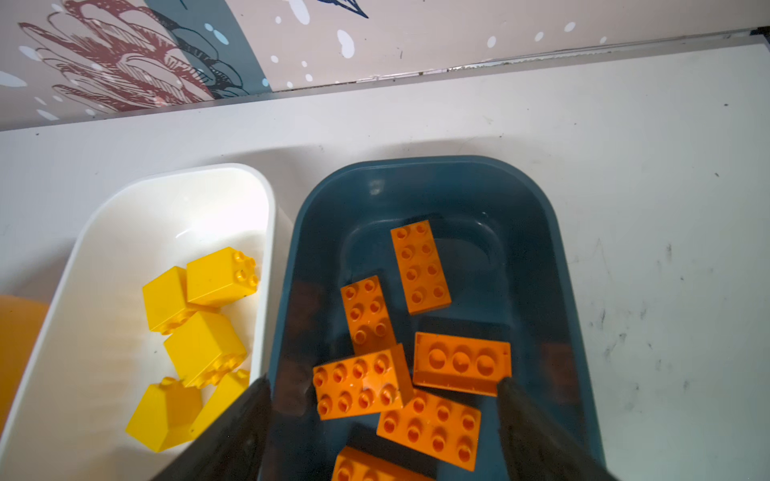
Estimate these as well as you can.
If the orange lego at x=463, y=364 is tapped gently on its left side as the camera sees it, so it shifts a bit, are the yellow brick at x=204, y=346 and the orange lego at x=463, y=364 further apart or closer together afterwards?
further apart
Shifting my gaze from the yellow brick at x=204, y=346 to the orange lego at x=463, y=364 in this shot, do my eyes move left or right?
right
